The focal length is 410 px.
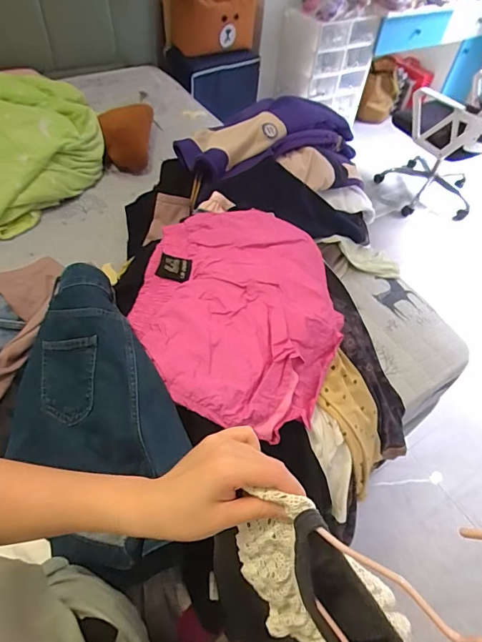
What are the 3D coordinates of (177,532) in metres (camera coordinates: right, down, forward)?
(-0.046, 0.153, 0.298)

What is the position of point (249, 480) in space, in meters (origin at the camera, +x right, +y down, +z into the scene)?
(0.006, 0.112, 0.290)

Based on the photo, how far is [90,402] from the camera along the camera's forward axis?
1.931 feet

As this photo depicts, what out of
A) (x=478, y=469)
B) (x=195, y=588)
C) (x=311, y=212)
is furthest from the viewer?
(x=478, y=469)

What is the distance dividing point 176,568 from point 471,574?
1.11 m

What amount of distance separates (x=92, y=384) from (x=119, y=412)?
0.06 meters

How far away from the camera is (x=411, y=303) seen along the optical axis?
1168 mm

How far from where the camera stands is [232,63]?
2195mm

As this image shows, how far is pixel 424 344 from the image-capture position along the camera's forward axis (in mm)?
1068

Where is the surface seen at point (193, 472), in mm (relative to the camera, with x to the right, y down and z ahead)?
(-35, 112, 302)

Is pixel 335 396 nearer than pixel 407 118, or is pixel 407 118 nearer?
pixel 335 396

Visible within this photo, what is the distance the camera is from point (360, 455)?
77.3 centimetres

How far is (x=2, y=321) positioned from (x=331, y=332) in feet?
2.23

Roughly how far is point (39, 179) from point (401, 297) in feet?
3.74

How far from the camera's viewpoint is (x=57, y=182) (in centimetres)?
130.0

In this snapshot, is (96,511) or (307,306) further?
(307,306)

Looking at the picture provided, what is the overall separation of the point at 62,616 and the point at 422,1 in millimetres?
2899

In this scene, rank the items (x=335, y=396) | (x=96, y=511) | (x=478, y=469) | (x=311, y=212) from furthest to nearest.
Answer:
(x=478, y=469) > (x=311, y=212) > (x=335, y=396) > (x=96, y=511)

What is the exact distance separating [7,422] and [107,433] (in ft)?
0.98

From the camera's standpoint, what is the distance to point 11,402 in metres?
0.79

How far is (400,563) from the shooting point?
1.31 metres

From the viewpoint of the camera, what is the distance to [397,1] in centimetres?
209.2

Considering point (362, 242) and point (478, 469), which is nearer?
point (362, 242)
